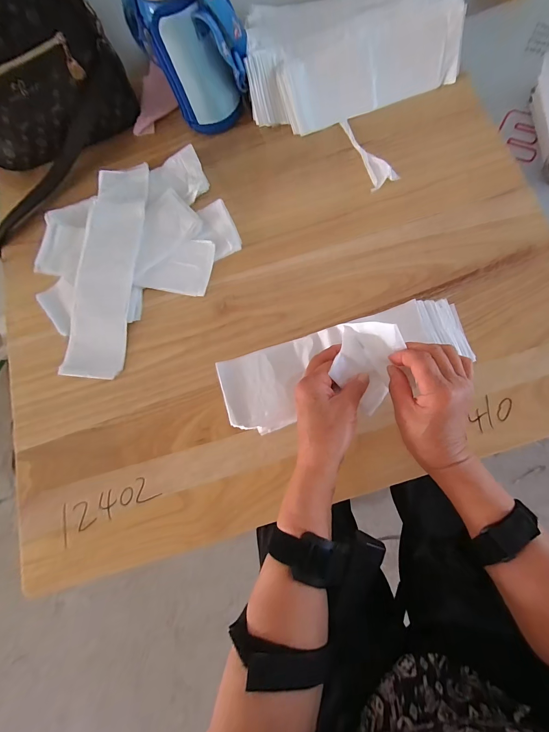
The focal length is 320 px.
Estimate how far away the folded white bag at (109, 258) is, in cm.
45.9
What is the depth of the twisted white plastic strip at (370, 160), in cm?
47.6
